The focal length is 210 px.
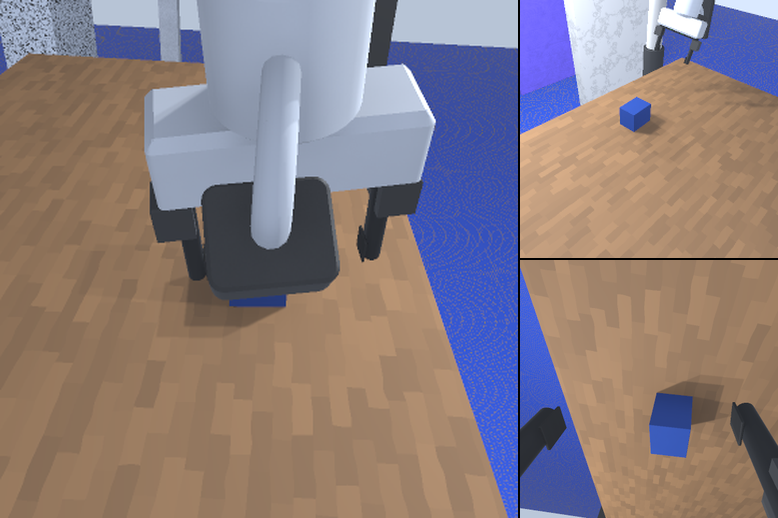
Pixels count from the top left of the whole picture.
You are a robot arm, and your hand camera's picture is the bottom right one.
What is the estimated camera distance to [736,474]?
430 millimetres

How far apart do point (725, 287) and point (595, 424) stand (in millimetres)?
302

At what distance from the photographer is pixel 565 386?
332 millimetres

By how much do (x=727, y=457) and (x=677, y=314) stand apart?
29.7 centimetres

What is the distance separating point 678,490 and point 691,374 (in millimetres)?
384

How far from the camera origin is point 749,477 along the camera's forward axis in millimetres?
431

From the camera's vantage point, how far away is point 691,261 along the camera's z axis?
0.596ft

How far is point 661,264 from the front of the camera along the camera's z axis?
0.620ft

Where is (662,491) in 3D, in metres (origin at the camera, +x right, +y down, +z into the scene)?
(0.037, 0.266, 0.553)

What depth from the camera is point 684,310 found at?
21.4 cm

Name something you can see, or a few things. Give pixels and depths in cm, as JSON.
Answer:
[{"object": "block", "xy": [670, 424], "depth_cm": 26.2}]

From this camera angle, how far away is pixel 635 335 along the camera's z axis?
0.807ft

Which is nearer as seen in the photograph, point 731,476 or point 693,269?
point 693,269

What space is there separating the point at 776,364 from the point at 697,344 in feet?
0.323

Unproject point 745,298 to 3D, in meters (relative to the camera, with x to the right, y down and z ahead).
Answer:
(0.093, -0.088, 0.191)

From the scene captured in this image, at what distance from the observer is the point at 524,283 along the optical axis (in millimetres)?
1174
